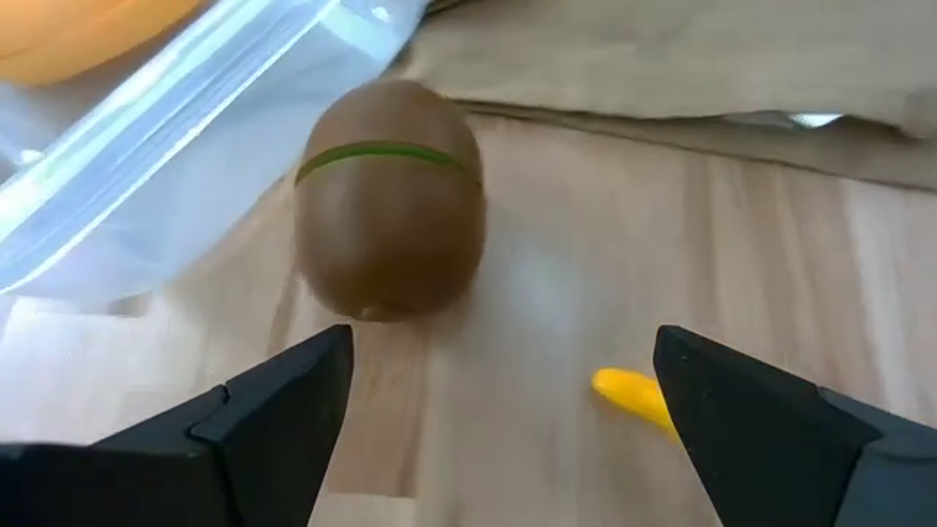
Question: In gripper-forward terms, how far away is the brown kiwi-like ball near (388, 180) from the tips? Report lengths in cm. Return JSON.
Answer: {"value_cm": 0.6}

